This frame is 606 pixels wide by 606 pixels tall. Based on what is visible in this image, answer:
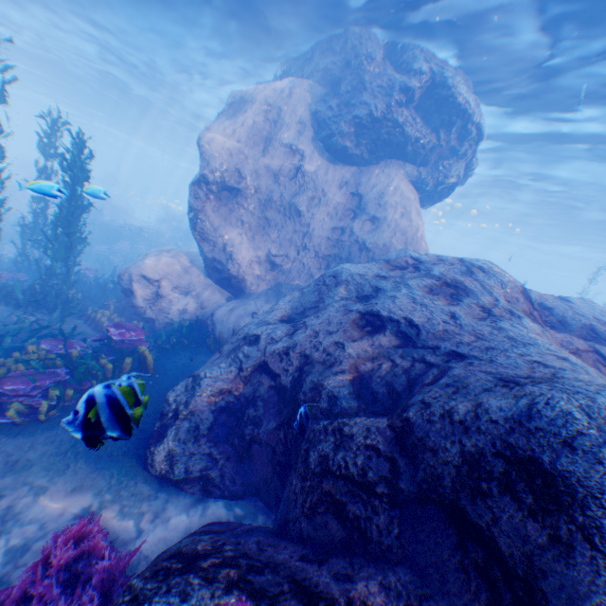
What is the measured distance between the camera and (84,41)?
18453 millimetres

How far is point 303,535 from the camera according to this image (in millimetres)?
3477

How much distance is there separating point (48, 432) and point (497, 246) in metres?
59.8

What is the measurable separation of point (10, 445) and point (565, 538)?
23.1ft

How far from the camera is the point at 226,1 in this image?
457 inches

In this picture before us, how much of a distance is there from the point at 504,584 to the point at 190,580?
2659mm

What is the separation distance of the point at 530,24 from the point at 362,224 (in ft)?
24.2

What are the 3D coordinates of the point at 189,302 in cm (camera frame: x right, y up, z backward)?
(-360, 2, -964)

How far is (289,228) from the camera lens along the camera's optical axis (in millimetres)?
11008

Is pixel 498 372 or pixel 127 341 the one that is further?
pixel 127 341

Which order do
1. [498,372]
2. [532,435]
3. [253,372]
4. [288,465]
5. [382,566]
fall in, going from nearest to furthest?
[532,435] → [382,566] → [498,372] → [288,465] → [253,372]

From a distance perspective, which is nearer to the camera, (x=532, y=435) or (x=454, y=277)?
(x=532, y=435)

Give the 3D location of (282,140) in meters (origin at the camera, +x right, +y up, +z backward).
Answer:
(-0.75, 6.02, -11.23)

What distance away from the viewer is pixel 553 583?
86.7 inches

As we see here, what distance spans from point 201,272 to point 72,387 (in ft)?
18.0

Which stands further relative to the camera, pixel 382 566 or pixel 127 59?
pixel 127 59

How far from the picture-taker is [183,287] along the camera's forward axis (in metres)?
10.0

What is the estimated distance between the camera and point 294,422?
452cm

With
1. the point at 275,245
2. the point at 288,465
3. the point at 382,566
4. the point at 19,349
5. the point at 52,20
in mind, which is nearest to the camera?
the point at 382,566

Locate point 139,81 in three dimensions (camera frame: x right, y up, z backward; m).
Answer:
(-12.18, 16.49, -22.59)

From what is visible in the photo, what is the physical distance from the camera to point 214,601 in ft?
8.48

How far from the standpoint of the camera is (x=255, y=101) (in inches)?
436

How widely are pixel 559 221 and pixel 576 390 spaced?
32567 mm
